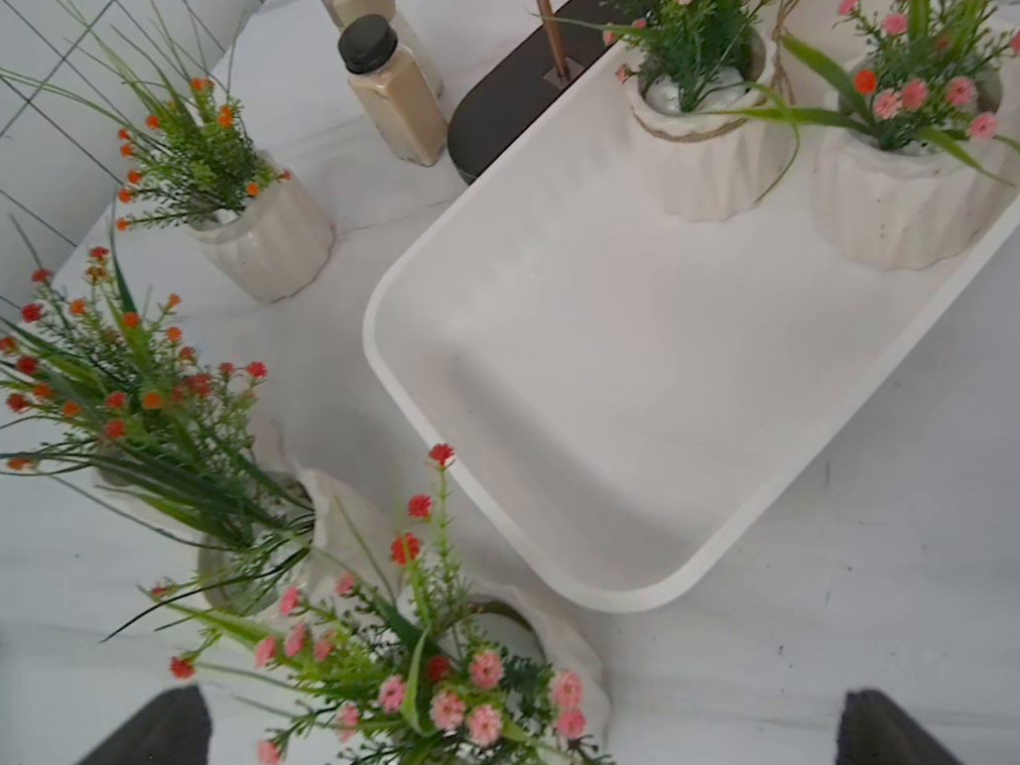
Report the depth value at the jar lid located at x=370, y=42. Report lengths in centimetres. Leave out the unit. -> 48.1
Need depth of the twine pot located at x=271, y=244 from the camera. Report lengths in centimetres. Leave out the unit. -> 50.1
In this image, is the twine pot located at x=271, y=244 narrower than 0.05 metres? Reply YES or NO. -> NO
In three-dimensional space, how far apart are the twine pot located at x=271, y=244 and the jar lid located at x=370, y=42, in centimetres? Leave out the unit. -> 15.6
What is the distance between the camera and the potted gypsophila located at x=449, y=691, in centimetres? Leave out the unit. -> 20.9
